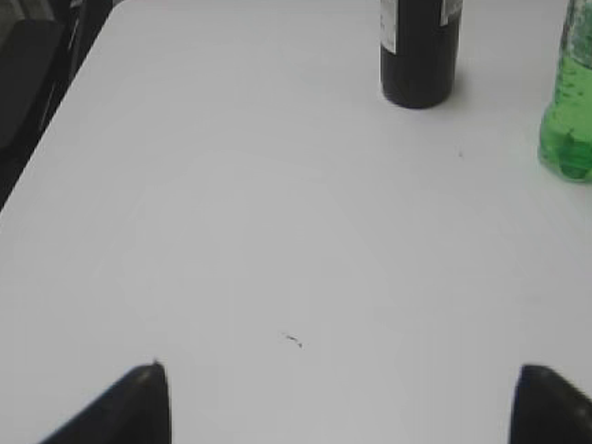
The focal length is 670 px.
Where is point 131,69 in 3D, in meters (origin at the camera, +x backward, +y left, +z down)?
(-0.574, 0.137, -0.127)

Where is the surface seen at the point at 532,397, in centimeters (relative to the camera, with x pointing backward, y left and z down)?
(-10.5, -3.7, 2.8)

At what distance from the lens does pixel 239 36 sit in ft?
1.98

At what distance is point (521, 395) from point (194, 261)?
332mm

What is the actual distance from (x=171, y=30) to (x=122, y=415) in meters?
0.56

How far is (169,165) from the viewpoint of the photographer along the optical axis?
48.9 cm

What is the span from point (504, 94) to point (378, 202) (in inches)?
6.33

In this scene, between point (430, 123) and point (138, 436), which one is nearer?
point (138, 436)

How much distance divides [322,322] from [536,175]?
194 mm

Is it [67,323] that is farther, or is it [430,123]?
[430,123]

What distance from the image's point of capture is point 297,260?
0.42 meters

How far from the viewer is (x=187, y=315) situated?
397 mm

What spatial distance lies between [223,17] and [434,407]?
0.42 m

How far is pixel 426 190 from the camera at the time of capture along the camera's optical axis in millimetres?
461

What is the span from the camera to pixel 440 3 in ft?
1.52

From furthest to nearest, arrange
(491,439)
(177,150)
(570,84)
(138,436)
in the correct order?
(177,150) > (570,84) > (491,439) > (138,436)

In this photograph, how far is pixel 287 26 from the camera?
61.0 cm

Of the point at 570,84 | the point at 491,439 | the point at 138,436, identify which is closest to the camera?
the point at 138,436

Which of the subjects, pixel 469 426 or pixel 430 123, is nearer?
pixel 469 426

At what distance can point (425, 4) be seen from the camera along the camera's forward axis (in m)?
0.46

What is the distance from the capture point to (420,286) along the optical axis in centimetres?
40.4

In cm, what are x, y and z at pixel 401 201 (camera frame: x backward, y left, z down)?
(-45.5, -7.2, -1.4)

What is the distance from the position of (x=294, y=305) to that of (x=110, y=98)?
25.5 centimetres
